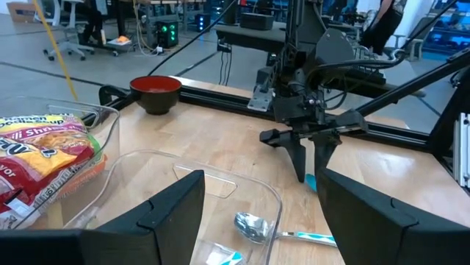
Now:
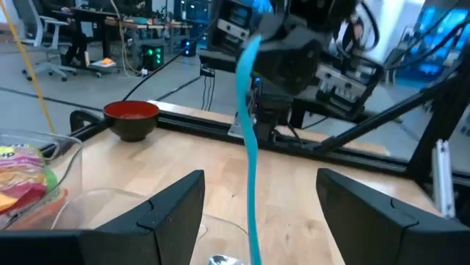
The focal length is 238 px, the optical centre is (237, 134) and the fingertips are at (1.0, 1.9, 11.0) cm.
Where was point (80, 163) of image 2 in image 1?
[118, 130]
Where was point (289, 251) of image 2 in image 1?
[307, 213]
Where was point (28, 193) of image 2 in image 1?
[83, 151]
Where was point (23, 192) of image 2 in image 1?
[79, 151]
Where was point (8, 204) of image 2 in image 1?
[69, 160]
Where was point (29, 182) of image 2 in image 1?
[80, 145]
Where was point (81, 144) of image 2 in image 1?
[118, 113]
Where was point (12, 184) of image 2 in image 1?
[66, 146]
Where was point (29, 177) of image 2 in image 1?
[79, 140]
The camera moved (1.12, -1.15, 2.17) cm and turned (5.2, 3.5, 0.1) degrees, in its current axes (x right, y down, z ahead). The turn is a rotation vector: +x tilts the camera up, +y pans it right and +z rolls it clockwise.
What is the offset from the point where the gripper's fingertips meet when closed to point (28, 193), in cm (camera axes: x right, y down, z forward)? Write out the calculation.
Match in image 1: (83, 151)
Lens distortion: small
With the camera's turn undone = (83, 151) rotated by (-5.2, -3.5, -0.1) degrees = (60, 174)
Shift in x = 60 − 28 = 32 px
Pixels from centre = 60 − 237 = -177 px
Depth = (focal length × move right − pixels from centre × move ahead) / shift = (238 × 1.12 − (-177) × 2.17) / 32 = (266.56 − (-384.09)) / 32 = 650.65 / 32 = 20.3 cm
Right of the camera ≈ -18.0 cm
Down from the camera ≈ 5.1 cm
Offset = (right, down, depth) − fingertips = (-18.0, 5.1, 20.3) − (1.0, 1.9, 11.0) = (-19.0, 3.2, 9.3) cm
Between the fingers? no
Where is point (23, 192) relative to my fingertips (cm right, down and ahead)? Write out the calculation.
Match in image 1: (79, 151)
Lens distortion: small
With the camera's turn undone = (79, 151) rotated by (-5.2, -3.5, -0.1) degrees = (55, 174)
Shift in x = 55 − 23 = 32 px
Pixels from centre = 55 − 237 = -182 px
Depth = (focal length × move right − pixels from centre × move ahead) / shift = (238 × 1.12 − (-182) × 2.17) / 32 = (266.56 − (-394.94)) / 32 = 661.5 / 32 = 20.7 cm
Right of the camera ≈ -18.8 cm
Down from the camera ≈ 5.1 cm
Offset = (right, down, depth) − fingertips = (-18.8, 5.1, 20.7) − (1.0, 1.9, 11.0) = (-19.8, 3.2, 9.7) cm
Between the fingers? no
